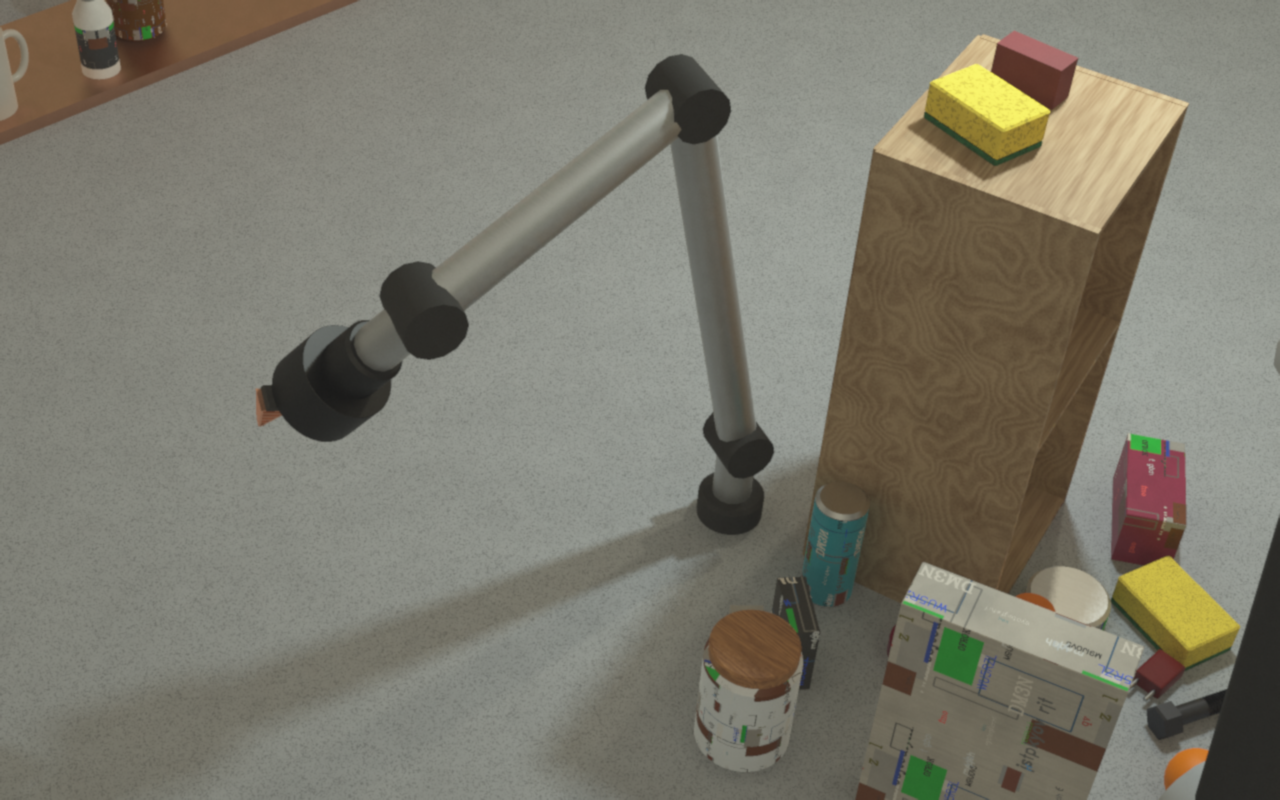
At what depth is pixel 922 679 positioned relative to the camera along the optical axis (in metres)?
1.46

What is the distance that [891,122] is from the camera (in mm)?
2461

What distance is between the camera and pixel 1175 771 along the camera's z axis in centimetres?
160.9

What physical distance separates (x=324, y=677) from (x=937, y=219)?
71.7cm

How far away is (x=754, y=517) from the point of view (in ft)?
6.06

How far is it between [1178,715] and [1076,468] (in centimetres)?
36.6

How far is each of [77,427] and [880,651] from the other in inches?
35.09

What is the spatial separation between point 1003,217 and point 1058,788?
1.555 feet

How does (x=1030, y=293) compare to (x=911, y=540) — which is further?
(x=911, y=540)

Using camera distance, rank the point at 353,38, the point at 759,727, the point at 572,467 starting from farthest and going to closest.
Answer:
the point at 353,38 > the point at 572,467 > the point at 759,727

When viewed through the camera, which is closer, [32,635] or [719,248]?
[719,248]

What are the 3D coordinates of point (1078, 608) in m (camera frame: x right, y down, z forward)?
(0.436, 0.207, 1.761)

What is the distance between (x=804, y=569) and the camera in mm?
1779

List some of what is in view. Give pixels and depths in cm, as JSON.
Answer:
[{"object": "can", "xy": [835, 542], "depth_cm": 172.1}, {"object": "block", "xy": [1034, 68], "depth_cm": 155.3}]

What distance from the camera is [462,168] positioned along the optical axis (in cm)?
232.0

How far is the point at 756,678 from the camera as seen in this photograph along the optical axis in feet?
5.07

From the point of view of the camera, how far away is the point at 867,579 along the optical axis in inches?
71.07

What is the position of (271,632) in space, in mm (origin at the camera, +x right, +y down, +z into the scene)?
(-359, 226, 1724)
